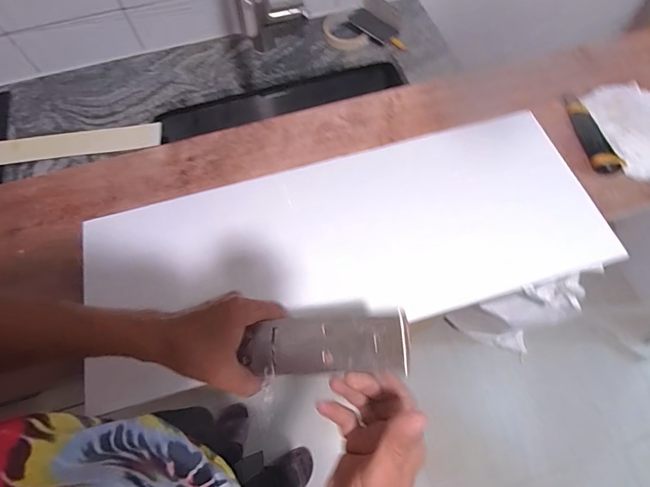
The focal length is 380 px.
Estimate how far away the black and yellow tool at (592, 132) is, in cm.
61.9
